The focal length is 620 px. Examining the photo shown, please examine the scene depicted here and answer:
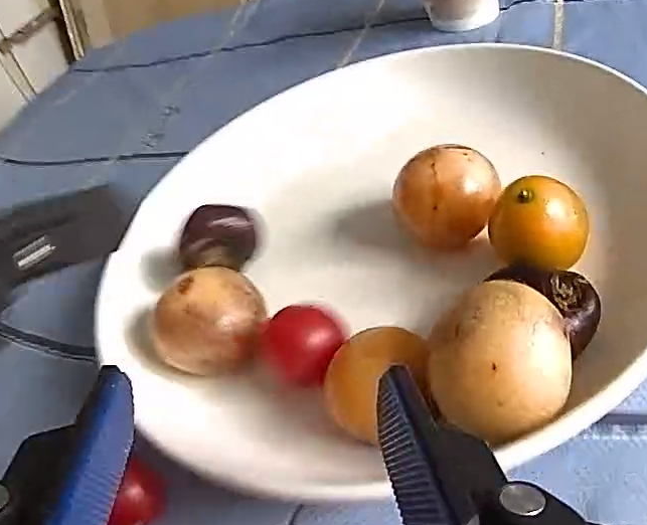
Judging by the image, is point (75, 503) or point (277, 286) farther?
point (277, 286)

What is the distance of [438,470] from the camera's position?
0.295ft

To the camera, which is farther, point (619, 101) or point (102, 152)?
point (102, 152)

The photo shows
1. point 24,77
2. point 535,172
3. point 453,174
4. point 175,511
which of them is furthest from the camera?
point 24,77

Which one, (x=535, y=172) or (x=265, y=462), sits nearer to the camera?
(x=265, y=462)

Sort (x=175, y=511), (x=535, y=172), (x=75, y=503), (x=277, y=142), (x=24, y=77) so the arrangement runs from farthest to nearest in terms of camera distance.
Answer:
(x=24, y=77), (x=277, y=142), (x=535, y=172), (x=175, y=511), (x=75, y=503)

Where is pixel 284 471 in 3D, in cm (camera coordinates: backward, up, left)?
(-18.1, -6.3, 1.1)

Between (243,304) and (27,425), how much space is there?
135mm

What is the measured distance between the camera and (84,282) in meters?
0.343

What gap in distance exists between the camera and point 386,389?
0.117 metres

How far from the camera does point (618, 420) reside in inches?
7.23

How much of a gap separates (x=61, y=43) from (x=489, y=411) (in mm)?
1712

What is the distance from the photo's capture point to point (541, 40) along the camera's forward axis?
37.1cm

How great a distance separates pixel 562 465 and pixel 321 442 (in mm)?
80

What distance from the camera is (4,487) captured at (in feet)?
0.253

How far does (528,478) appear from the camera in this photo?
0.596 ft

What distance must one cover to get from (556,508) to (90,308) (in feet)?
0.963

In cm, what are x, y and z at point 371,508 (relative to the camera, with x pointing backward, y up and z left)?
(-19.3, -8.1, -1.7)

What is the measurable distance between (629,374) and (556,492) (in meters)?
0.046

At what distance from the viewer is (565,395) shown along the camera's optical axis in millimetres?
164

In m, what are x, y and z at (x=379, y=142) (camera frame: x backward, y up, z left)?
(-0.330, 0.064, -0.031)

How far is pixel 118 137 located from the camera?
0.480 metres

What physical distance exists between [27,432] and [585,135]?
0.299 meters
